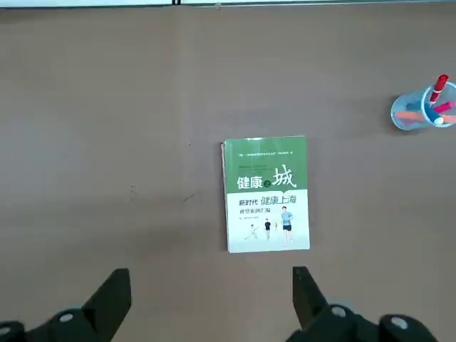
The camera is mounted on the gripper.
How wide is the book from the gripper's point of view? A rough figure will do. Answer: 175mm.
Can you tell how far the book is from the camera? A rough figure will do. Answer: 575mm.
